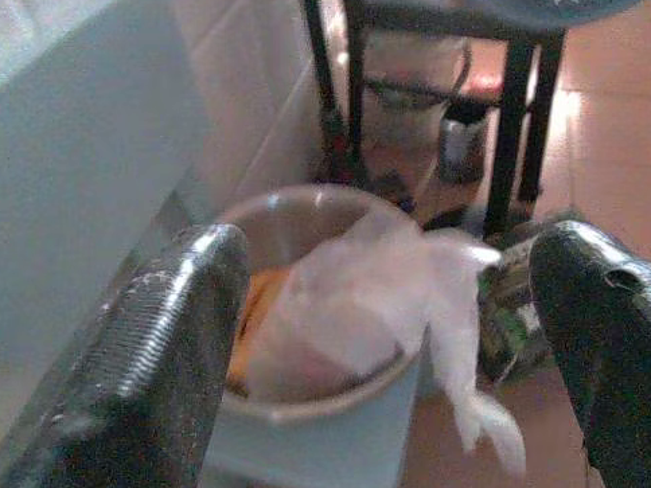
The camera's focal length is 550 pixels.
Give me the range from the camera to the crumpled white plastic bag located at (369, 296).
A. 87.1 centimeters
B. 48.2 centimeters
B. 48.2 centimeters
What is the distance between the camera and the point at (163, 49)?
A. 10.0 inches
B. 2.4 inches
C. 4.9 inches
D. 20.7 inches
D. 20.7 inches
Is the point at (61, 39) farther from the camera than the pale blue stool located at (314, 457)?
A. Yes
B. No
B. No
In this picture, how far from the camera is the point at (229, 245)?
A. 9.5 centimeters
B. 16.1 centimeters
A. 9.5 centimeters
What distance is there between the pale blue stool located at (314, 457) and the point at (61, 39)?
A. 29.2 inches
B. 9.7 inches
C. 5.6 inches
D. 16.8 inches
D. 16.8 inches
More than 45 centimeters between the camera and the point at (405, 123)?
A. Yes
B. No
A. Yes
